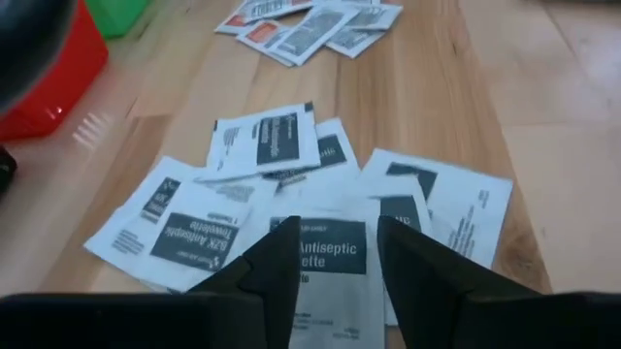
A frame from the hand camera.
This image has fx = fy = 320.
Question: whats the distance gripper tips -> the thin white packet at (264,142)
Answer: 0.071 metres

Question: whats the distance gripper tips -> the green bin at (114,14)
Answer: 0.278 metres

Question: whats the distance gripper tips -> the red bin at (33,119)
Answer: 0.207 metres

